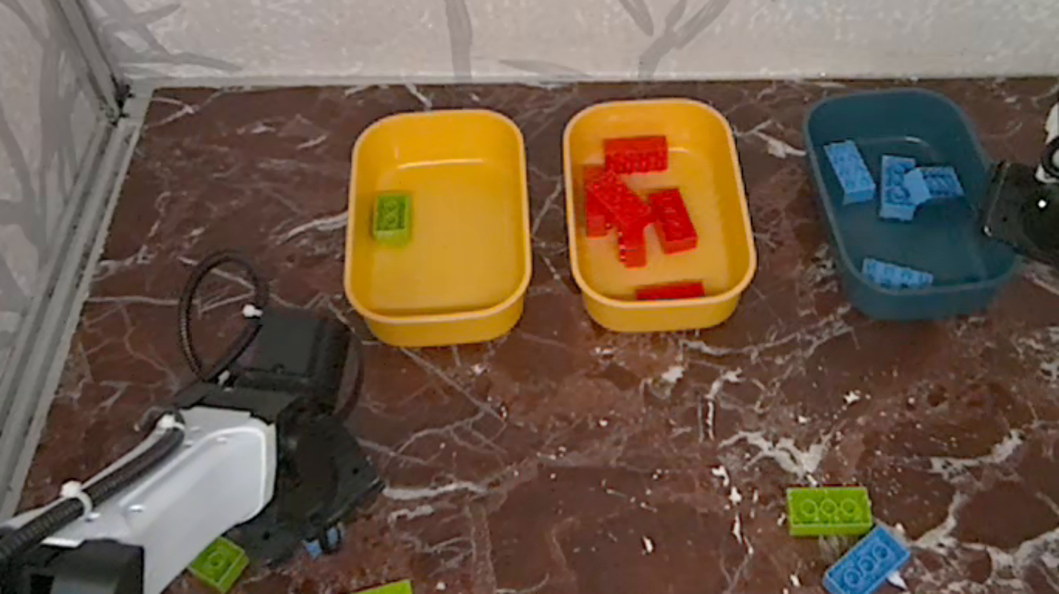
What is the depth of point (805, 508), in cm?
90.8
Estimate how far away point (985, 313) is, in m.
1.049
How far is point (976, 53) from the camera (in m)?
1.251
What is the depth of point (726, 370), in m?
1.007
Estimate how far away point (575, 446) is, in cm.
96.3
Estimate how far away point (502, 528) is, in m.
0.929
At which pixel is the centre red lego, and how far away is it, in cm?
(603, 191), 107.2 cm
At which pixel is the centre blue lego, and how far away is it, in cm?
(864, 568), 88.1 cm
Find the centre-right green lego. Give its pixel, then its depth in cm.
(812, 511), 90.8 cm
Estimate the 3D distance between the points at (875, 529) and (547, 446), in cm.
27.4
